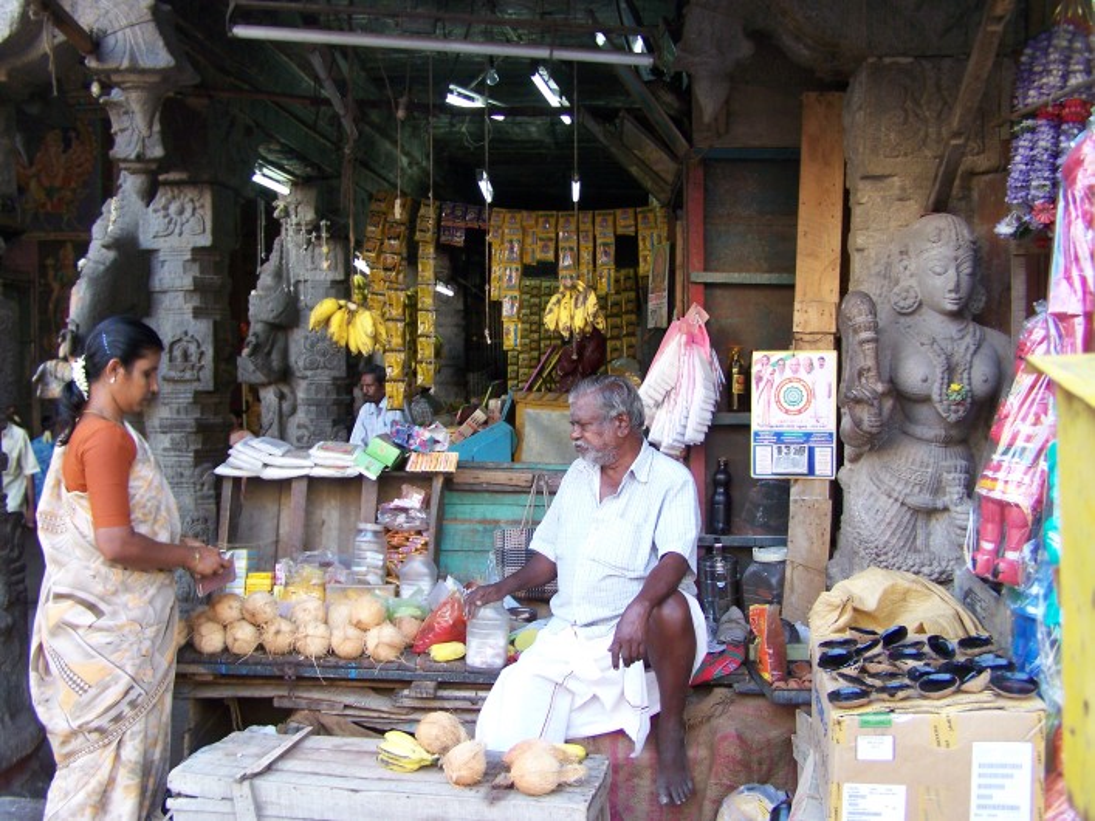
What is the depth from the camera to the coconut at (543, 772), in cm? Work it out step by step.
Edge pixels: (508, 770), (586, 769)
Real span across the line of sight ≈ 17.2 cm
Span in the image = √((586 - 508)² + (770 - 769)²) = 78 px
Focal length ≈ 1200 px
Depth = focal length · real span / span in the image = 1200 · 17.2 / 78 = 264.6 cm
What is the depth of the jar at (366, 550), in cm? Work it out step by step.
Edge pixels: (371, 523), (367, 584)
Real span across the line of sight ≈ 20.6 cm
Span in the image = √((371 - 367)² + (584 - 523)²) = 61 px
Depth = focal length · real span / span in the image = 1200 · 20.6 / 61 = 405.2 cm
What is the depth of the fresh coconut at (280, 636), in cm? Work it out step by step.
Edge pixels: (279, 616), (279, 655)
Real span across the line of sight ≈ 12.3 cm
Span in the image = 655 - 616 = 39 px
Depth = focal length · real span / span in the image = 1200 · 12.3 / 39 = 378.5 cm
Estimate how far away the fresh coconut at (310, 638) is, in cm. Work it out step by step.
Edge pixels: (313, 622), (313, 659)
Real span across the line of sight ≈ 10.5 cm
Span in the image = 659 - 622 = 37 px
Depth = focal length · real span / span in the image = 1200 · 10.5 / 37 = 340.5 cm
